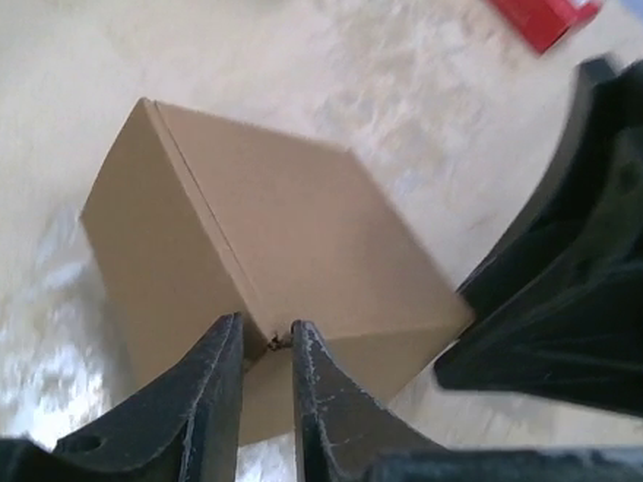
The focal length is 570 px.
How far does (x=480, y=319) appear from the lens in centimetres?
22.8

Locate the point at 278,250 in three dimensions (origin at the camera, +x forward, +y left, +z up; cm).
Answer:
(17.8, 1.4, -0.3)

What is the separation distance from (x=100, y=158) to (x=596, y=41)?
0.442 m

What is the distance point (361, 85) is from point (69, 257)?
21.2 centimetres

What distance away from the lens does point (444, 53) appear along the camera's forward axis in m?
0.417

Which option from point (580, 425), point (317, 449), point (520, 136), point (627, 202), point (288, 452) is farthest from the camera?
point (520, 136)

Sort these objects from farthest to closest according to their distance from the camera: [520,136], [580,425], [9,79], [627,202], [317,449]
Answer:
[520,136]
[580,425]
[9,79]
[627,202]
[317,449]

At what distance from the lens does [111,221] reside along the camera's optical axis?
20.1cm

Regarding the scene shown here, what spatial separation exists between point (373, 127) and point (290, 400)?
21.7 cm

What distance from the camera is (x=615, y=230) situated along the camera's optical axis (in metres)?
0.158

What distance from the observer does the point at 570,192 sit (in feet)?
0.641

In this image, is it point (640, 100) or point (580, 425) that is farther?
point (580, 425)

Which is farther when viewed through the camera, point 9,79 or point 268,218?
point 9,79

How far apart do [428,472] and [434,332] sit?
176mm

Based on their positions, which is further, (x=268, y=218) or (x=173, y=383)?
(x=268, y=218)

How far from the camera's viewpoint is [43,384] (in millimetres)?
226

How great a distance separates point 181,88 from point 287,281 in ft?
0.610

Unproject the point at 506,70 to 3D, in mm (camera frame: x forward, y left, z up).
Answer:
(437, -140, 130)

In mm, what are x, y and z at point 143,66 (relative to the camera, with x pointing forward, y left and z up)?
(310, 98, 96)

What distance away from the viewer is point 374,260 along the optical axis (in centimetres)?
20.7

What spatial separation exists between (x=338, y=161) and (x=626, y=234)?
0.394 ft

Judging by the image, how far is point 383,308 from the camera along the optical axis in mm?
190

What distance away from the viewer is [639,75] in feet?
0.558
